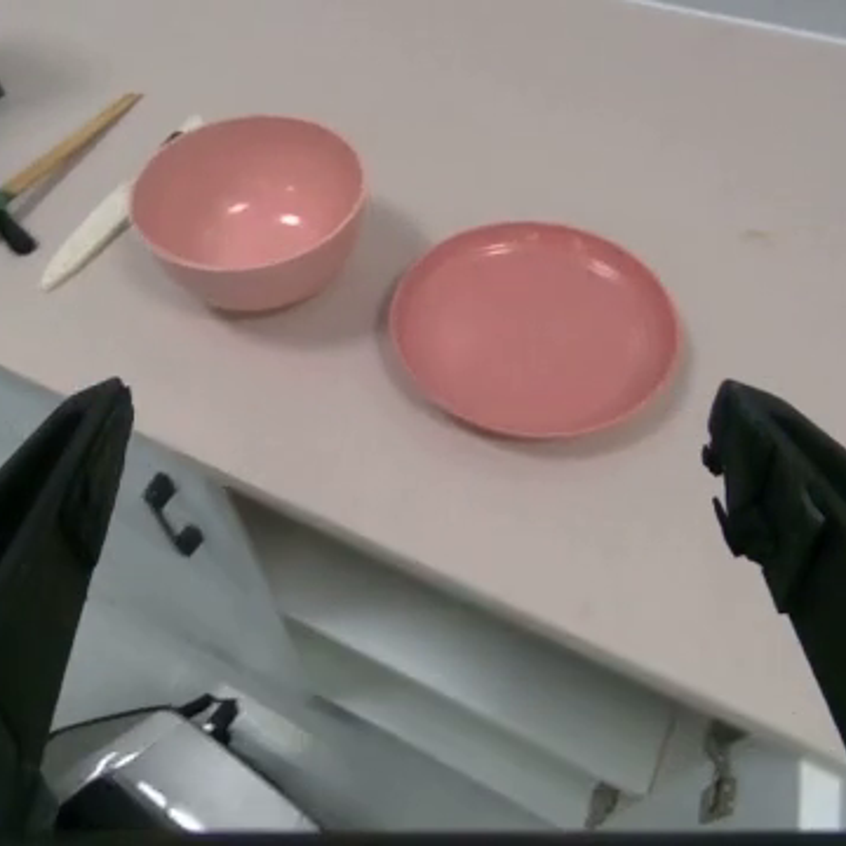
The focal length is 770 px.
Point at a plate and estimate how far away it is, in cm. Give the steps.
Location: (532, 330)
Endpoints: (388, 331), (680, 331)
Span in pixels = 680 - 388 = 292 px
True span: about 17.1 cm
Distance = focal length * true span / span in pixels = 770 * 17.1 / 292 = 45.1 cm
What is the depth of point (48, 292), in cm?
52.7
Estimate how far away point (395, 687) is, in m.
0.98
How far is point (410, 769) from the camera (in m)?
1.03
